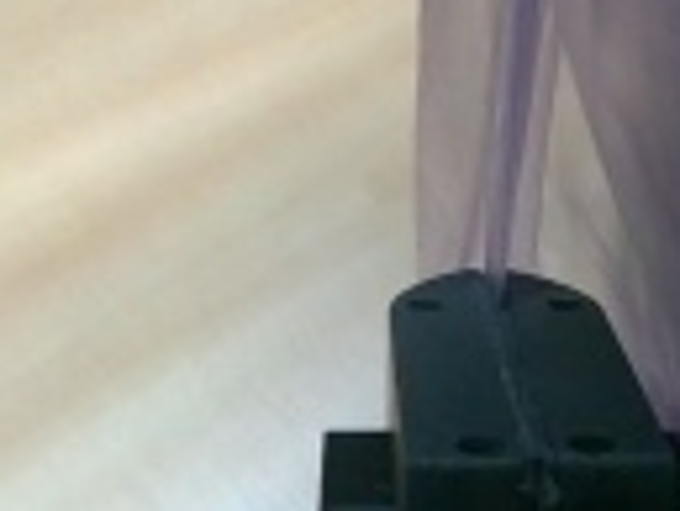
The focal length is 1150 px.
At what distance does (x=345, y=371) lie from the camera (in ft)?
0.797

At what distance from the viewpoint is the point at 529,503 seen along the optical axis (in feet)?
0.275

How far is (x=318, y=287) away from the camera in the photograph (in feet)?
0.851

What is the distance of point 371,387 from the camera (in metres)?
0.240

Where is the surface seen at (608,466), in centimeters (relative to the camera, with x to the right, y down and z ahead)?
(2.0, 1.6, 8.3)

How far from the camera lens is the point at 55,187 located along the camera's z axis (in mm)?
282

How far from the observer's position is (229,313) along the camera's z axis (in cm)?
25.3

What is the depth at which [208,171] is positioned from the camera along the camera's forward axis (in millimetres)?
286

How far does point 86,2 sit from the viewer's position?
337mm

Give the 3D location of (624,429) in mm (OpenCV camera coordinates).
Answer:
(22, 14, 88)

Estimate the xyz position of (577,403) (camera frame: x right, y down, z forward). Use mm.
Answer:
(20, 12, 93)

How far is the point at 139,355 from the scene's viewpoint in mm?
244
